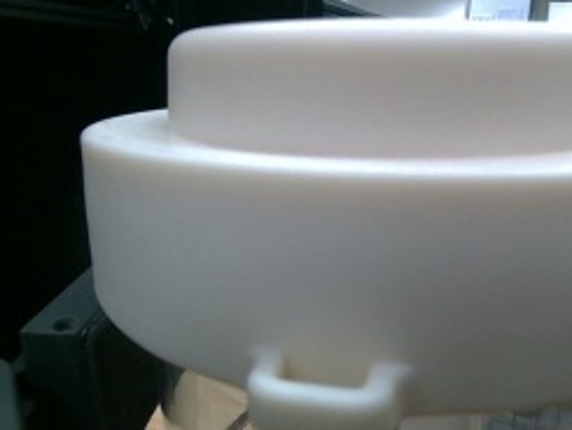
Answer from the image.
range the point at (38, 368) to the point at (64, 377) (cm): 0.4
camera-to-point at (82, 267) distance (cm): 131.0
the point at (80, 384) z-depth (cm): 6.8
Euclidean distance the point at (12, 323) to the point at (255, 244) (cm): 129.1
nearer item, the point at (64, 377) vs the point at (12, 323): point at (64, 377)
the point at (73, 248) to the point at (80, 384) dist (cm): 130.3
